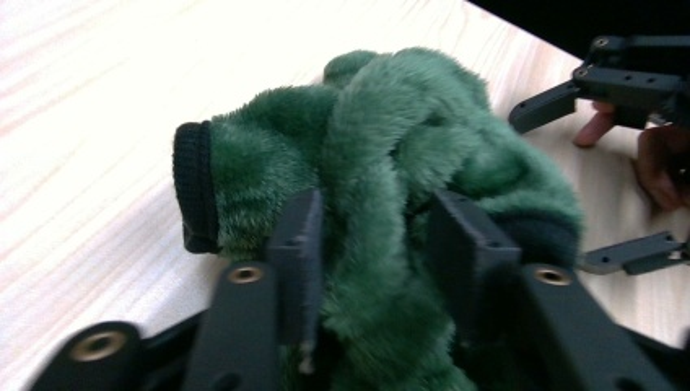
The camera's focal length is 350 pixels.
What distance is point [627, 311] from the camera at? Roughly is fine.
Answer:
0.19 m
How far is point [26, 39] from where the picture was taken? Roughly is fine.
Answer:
0.19 m
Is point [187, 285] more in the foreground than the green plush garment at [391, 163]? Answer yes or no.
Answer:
no
